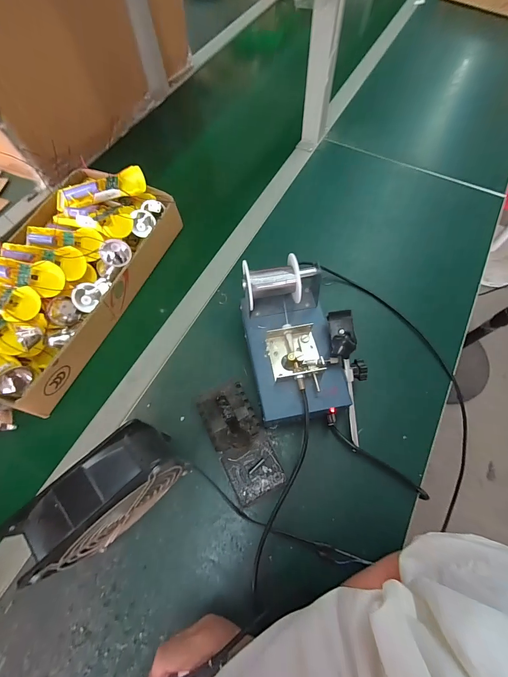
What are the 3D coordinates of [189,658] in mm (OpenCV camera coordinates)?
(-57, 282, 276)

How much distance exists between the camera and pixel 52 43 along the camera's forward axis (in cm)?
52.5

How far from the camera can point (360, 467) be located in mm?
405

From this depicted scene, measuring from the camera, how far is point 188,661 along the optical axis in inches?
10.80

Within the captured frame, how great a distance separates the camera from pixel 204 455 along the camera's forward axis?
411 mm

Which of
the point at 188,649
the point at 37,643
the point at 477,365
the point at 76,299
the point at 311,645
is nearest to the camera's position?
the point at 311,645

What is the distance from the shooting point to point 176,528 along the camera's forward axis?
379 millimetres

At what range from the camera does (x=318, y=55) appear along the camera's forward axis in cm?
49.8

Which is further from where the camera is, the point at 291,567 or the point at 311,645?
the point at 291,567

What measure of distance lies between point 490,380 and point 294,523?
110.0cm

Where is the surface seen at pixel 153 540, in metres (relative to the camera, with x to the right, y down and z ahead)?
(-0.121, 0.241, 0.371)

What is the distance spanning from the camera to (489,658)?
0.15 meters

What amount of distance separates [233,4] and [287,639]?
1.41 metres

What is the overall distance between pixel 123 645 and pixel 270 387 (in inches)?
12.19

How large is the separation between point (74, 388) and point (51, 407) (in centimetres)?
5.4

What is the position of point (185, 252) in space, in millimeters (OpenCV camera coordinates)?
(-139, -175, 622)

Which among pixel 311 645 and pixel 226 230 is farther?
pixel 226 230

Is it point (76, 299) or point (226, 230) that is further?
point (226, 230)

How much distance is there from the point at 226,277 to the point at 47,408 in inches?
13.07

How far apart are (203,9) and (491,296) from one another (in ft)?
4.54

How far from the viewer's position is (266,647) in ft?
0.81

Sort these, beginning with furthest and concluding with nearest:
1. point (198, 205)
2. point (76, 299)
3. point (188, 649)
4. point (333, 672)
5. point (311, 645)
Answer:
1. point (198, 205)
2. point (76, 299)
3. point (188, 649)
4. point (311, 645)
5. point (333, 672)

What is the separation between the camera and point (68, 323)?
1.484ft
